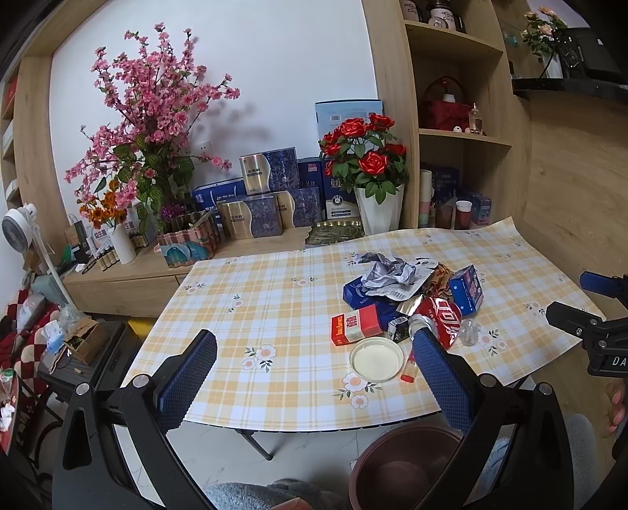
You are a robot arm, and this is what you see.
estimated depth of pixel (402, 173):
72.0 cm
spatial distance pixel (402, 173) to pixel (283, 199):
45.7 cm
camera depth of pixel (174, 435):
63.8 cm
